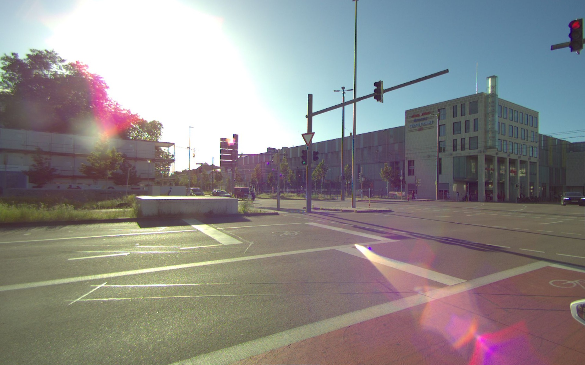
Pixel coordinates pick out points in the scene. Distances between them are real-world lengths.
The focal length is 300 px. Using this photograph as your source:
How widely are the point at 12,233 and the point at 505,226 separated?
15657 mm

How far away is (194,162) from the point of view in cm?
2527

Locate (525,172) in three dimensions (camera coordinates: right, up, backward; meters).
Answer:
(54.52, 2.92, -70.95)

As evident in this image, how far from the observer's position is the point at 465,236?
899cm

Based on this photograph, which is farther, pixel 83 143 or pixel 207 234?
pixel 83 143

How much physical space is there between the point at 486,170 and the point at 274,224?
72.6 metres

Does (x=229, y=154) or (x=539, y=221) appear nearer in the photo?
(x=539, y=221)

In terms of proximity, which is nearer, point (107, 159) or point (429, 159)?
point (107, 159)

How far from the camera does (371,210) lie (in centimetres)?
1712

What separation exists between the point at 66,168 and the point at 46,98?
62.0 feet

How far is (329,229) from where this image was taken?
31.2 feet

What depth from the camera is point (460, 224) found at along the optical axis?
37.7 feet

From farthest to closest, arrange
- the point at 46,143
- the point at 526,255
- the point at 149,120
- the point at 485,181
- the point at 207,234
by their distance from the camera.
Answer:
the point at 485,181 > the point at 149,120 > the point at 46,143 > the point at 207,234 > the point at 526,255

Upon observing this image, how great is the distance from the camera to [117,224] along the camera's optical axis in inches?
380

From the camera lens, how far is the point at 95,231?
853cm

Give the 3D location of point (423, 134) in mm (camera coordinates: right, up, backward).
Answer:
(30044, 11164, -69773)

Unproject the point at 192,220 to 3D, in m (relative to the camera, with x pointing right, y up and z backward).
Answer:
(-3.75, -1.28, -10.99)

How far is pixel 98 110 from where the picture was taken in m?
47.6

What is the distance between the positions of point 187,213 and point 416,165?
223ft

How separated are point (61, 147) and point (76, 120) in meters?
12.2

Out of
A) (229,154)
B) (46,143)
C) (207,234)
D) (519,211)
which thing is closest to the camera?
(207,234)

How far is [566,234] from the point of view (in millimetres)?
9661

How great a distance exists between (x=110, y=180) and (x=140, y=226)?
39970 mm
